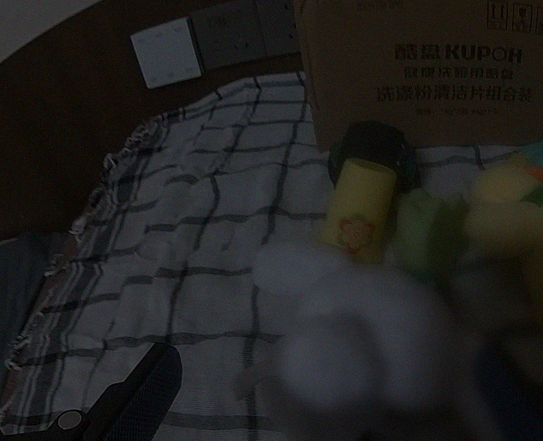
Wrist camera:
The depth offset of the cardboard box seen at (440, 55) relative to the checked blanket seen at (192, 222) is -5.5 centimetres.
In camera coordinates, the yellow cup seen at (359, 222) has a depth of 19.1 centimetres.
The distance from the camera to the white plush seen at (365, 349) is 11.4 centimetres.
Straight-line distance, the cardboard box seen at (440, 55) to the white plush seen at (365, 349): 21.8 centimetres.
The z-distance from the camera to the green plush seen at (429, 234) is 16.4 centimetres.
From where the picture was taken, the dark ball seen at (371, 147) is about 21.3 centimetres away.
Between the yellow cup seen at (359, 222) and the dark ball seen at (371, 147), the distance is 5.4 centimetres.
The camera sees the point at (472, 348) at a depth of 12.5 centimetres.
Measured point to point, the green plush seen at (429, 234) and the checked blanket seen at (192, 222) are 17.8 centimetres apart.
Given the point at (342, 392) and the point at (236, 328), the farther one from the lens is the point at (236, 328).
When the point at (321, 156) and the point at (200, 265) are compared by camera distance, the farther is the point at (321, 156).
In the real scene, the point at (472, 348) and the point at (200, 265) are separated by 17.9 centimetres, point to point.
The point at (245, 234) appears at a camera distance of 25.3 centimetres.
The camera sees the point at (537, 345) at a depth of 14.0 centimetres.
